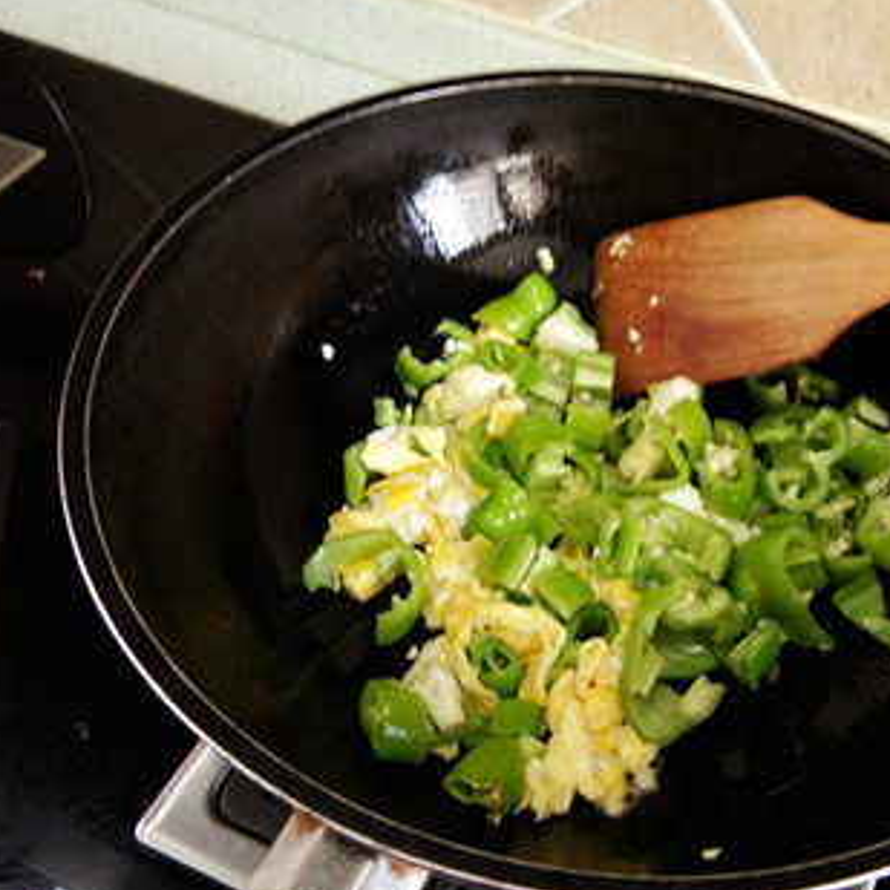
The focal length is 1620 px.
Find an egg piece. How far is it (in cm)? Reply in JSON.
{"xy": [589, 741], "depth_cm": 46.4}
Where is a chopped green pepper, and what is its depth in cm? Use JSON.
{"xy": [652, 689], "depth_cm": 47.6}
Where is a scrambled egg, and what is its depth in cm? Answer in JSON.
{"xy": [482, 609], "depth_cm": 48.6}
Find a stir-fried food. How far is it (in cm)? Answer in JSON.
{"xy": [603, 554], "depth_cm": 49.7}
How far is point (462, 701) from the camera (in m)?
0.475
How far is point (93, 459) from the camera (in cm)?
43.4
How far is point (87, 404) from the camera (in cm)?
43.8
